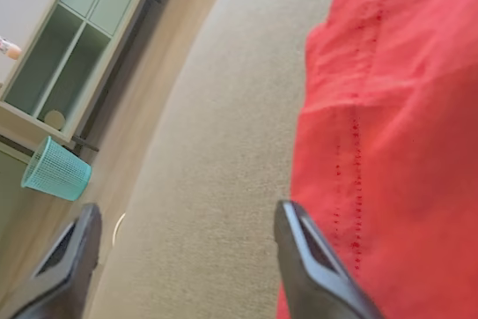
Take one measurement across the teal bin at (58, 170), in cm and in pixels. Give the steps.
Physical span: about 21.0 cm
Edges: (48, 193), (68, 151)
Apparent span = sqrt((68 - 48)^2 + (193 - 151)^2) = 47 px
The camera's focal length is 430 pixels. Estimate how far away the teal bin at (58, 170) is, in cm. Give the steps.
Distance = focal length * physical span / apparent span = 430 * 21.0 / 47 = 192.1 cm
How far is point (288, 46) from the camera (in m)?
0.277
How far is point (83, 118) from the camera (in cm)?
207.6
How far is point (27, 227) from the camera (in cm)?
257.0
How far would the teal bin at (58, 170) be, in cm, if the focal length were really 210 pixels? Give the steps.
Distance = focal length * physical span / apparent span = 210 * 21.0 / 47 = 93.8 cm
